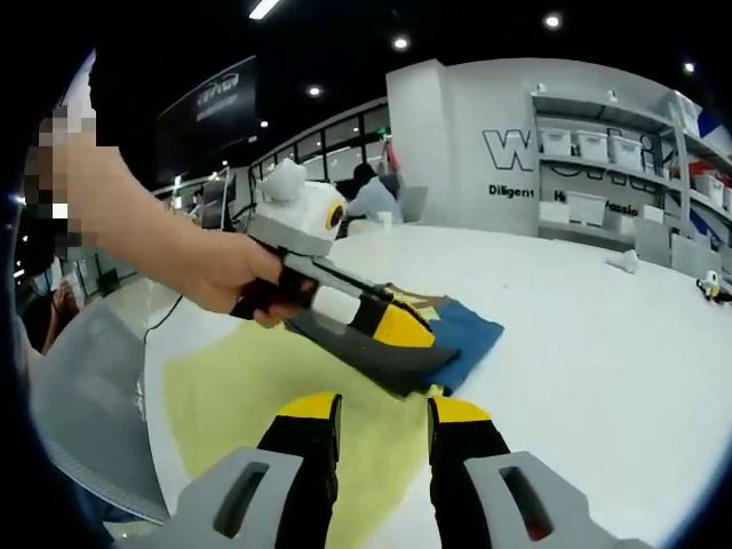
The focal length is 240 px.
Quick one: depth of the folded blue garment @ 467,329? 314 mm.
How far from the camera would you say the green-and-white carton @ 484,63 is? No green-and-white carton in view.
Need to know the nearer one: the point at 470,270 or the grey back wall @ 458,149. The point at 470,270.
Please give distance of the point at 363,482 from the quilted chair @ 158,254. Quilted chair not visible.
If I drew a straight line from the point at 567,378 to the point at 318,223, how long would it be? 307 mm.
Of the point at 270,214 and the point at 438,200, which sits deeper in the scene? The point at 438,200.
